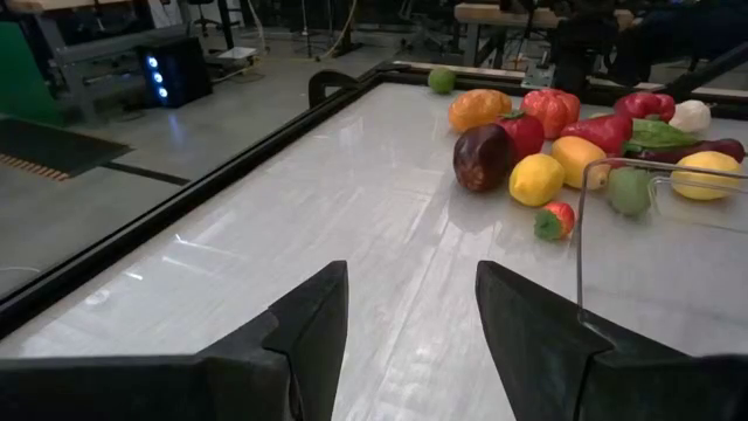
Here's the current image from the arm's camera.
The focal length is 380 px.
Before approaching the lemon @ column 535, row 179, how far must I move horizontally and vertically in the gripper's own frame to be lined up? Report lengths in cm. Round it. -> To line the gripper up with the lemon @ column 535, row 179 in its own frame, it should move 15 cm right and 4 cm down.
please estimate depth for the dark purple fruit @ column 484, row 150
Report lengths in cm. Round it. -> The dark purple fruit @ column 484, row 150 sits about 40 cm away.
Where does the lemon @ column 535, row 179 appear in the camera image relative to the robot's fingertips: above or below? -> In the camera image, the lemon @ column 535, row 179 is above the robot's fingertips.
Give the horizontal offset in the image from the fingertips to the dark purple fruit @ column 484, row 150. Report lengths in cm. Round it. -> Roughly 10 cm right.
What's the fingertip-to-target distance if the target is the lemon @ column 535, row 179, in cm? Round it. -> Looks like 31 cm.
